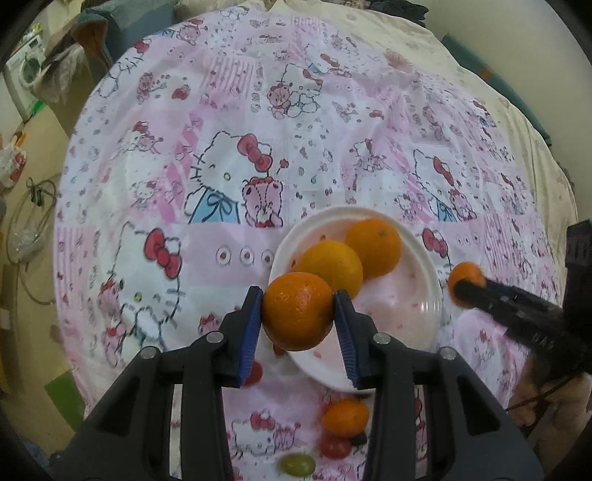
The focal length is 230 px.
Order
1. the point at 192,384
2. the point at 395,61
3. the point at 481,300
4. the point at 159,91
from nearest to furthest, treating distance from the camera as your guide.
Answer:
the point at 192,384 → the point at 481,300 → the point at 159,91 → the point at 395,61

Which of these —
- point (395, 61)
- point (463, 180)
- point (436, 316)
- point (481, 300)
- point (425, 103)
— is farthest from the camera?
point (395, 61)

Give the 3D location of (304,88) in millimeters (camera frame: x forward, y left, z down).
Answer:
(316, -11, -244)

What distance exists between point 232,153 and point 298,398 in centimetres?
27.3

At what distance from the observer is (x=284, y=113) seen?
0.30 m

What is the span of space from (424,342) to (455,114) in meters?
0.58

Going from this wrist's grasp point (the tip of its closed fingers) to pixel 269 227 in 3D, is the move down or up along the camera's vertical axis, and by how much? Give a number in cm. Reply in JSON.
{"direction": "up", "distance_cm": 4.5}

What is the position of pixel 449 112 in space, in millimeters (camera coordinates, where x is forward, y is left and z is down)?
(427, -394, -324)

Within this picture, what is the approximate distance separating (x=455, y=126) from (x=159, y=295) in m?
0.63

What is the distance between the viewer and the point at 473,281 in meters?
0.15

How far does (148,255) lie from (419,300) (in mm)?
291

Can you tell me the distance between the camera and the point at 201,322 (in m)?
0.18

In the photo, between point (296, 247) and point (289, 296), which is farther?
point (296, 247)

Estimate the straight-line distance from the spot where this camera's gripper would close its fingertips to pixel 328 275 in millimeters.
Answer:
61

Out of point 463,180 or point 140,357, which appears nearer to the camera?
point 140,357

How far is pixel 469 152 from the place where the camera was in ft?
1.17

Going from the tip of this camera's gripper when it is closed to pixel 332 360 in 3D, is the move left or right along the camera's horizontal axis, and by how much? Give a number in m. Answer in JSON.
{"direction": "right", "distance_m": 0.034}

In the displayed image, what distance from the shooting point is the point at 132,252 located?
0.543 ft

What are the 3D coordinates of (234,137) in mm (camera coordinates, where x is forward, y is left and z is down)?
(261, 79, -126)

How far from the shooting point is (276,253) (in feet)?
0.69

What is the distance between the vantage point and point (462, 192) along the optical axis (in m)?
0.32

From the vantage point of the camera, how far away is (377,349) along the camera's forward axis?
0.233 ft

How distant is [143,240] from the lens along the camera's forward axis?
0.567 ft

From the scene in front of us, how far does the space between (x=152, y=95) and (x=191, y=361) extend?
0.35m

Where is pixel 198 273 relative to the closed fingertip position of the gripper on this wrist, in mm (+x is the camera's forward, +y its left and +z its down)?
(62, 90, -2)

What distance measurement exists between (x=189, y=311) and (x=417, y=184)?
1.121 ft

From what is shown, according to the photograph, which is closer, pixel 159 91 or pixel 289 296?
pixel 289 296
